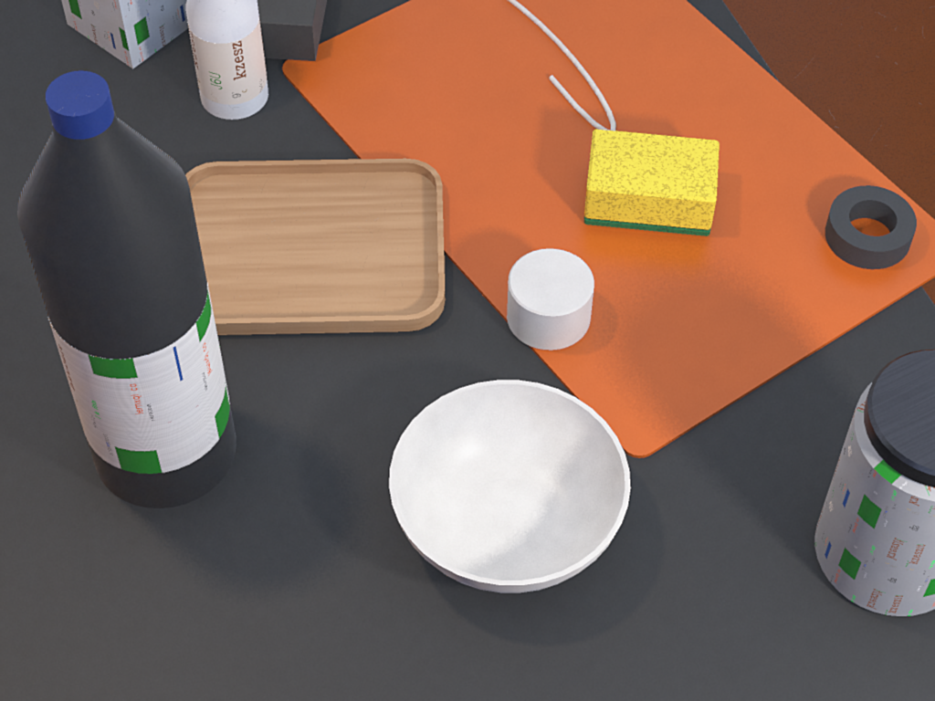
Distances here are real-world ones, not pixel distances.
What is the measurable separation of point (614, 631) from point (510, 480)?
0.116 meters

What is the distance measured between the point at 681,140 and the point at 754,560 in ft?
1.001

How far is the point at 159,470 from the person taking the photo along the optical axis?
1.021m

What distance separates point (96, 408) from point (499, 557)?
0.250 meters

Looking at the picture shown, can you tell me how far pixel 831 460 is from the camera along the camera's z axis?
1078 millimetres

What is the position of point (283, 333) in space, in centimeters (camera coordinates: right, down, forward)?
(-11.9, -1.1, 113.0)

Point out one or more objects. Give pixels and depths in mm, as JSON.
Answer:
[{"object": "cylinder", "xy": [550, 298], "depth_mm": 1099}, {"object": "sponge", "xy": [652, 183], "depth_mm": 1157}]

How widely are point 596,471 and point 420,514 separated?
10.9cm

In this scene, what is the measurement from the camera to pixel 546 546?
3.400 ft

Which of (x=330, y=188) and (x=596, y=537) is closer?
(x=596, y=537)

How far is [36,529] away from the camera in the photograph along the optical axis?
3.432 ft

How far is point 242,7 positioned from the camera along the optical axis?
3.855 feet

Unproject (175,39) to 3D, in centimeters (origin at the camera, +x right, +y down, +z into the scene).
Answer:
(-21.7, -23.1, 129.2)

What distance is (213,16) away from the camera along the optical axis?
46.09 inches

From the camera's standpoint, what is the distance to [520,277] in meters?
1.109

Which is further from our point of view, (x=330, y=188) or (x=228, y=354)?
(x=330, y=188)

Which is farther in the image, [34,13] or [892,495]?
[34,13]

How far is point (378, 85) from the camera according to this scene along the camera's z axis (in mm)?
1262
